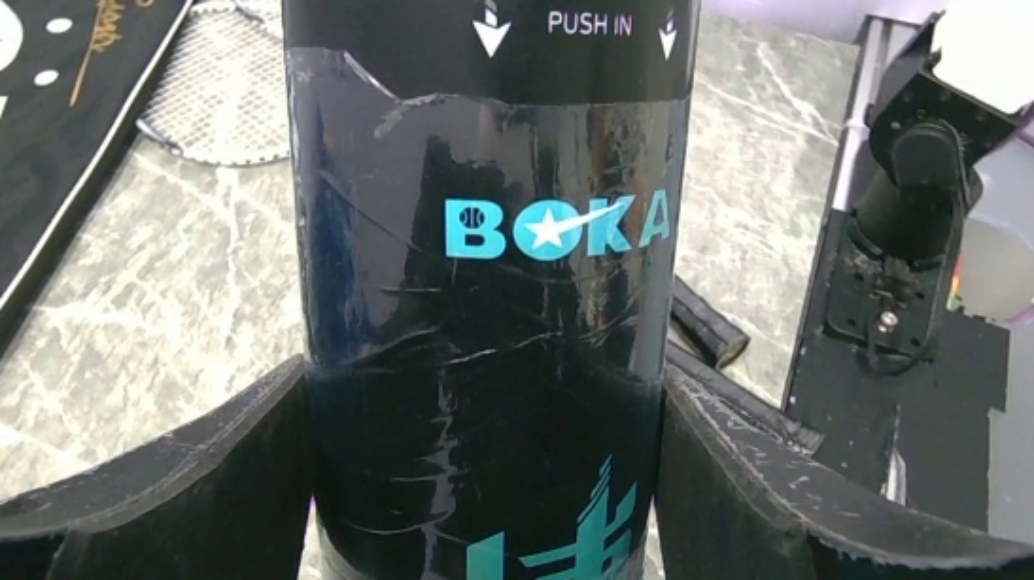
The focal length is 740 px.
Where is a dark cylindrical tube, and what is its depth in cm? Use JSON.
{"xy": [492, 21], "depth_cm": 9.1}
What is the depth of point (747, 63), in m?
0.658
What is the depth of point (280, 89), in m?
0.626
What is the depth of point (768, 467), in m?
0.091
